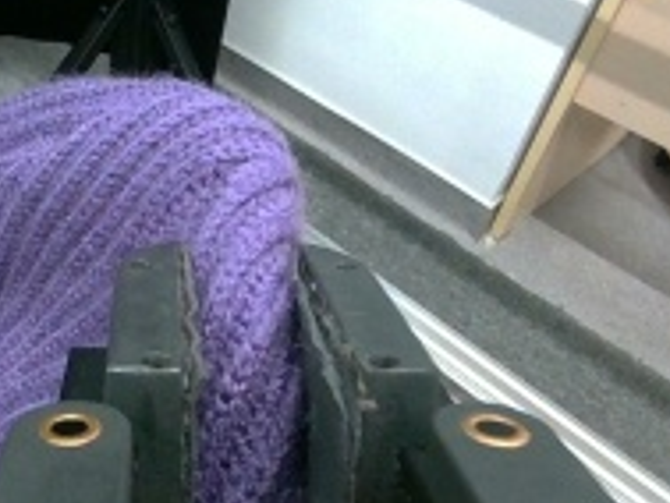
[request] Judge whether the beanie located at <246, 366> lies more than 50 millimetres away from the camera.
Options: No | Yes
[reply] Yes
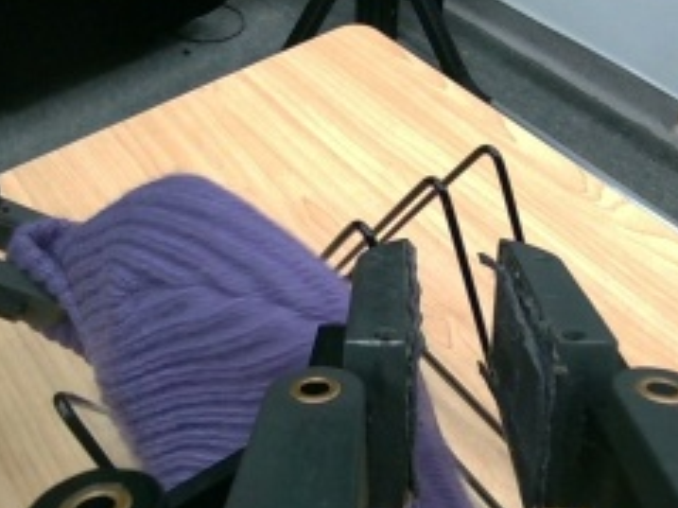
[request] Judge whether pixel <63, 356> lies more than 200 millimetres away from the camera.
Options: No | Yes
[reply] Yes
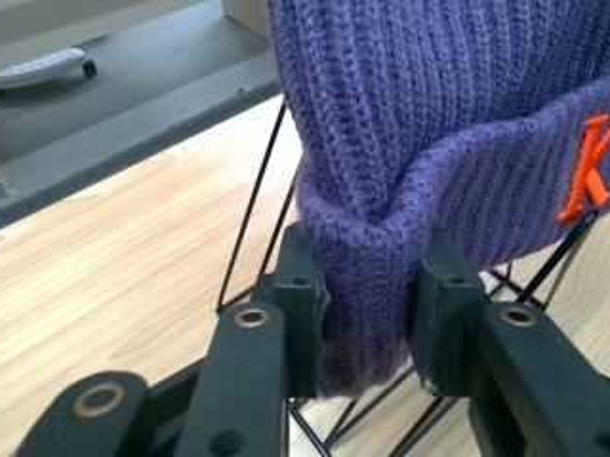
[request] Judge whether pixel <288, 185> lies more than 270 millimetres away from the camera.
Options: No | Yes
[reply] Yes
